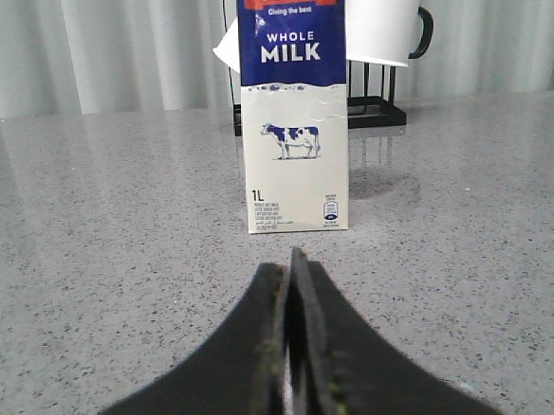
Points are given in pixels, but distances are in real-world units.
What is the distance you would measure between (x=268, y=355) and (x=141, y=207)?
0.35 meters

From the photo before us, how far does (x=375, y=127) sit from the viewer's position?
61.2 centimetres

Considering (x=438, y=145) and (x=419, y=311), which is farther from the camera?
(x=438, y=145)

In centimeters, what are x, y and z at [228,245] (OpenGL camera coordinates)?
(-3.5, -2.7, -33.3)

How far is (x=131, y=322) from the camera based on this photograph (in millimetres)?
261

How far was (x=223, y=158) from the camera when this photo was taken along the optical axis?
52.1 cm

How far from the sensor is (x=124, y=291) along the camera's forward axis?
0.950ft

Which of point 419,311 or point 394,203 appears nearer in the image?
point 419,311

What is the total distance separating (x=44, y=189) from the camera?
17.93 inches

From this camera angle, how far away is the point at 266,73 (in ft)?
0.95

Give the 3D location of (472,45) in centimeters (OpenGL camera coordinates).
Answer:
(32.4, 26.7, -75.5)

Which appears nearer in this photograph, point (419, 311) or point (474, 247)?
point (419, 311)

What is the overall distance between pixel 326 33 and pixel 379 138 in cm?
29.7

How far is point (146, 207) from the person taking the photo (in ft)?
1.33

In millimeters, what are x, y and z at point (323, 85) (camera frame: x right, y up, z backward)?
(30, 78, -295)

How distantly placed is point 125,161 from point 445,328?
0.40 metres

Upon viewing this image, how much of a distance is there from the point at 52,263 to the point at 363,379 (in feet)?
1.00

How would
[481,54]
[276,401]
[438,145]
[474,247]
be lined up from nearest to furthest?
[276,401] → [474,247] → [438,145] → [481,54]

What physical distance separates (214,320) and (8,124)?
630 mm

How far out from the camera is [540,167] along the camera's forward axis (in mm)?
444

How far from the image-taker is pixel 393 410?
61 mm

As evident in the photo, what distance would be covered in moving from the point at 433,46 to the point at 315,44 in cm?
55.5

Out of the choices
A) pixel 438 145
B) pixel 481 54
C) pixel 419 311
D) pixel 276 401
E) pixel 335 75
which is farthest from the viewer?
pixel 481 54
